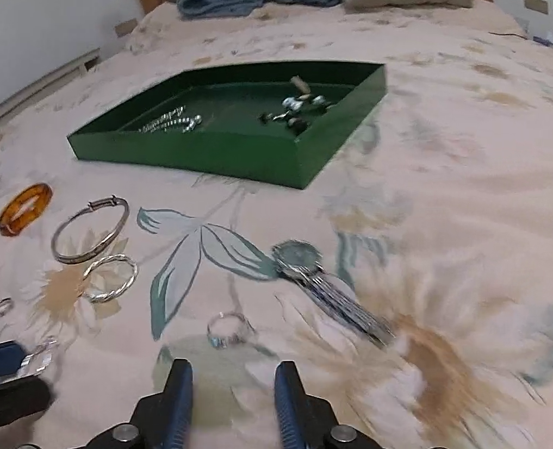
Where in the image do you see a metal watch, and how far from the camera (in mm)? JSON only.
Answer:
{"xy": [298, 257], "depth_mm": 169}

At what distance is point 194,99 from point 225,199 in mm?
277

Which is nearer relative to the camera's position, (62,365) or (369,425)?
(369,425)

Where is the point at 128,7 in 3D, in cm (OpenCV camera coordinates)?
(-83.4, -139.7, 161.7)

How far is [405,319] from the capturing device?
0.131 metres

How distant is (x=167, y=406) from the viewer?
8.1 centimetres

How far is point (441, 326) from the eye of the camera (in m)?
0.125

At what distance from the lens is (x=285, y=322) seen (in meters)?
0.141

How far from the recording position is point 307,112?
30.3cm

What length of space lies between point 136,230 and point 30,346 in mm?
103

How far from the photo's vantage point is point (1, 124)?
1.194 m

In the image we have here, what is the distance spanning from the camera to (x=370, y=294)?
0.145m

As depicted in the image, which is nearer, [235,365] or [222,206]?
[235,365]

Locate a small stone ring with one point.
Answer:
[219,342]

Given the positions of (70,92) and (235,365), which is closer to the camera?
(235,365)

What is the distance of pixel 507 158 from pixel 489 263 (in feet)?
0.388

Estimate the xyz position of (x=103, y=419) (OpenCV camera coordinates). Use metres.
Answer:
(-0.073, 0.081, 0.111)

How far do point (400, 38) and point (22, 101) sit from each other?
172.8 cm

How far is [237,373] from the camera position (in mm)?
124
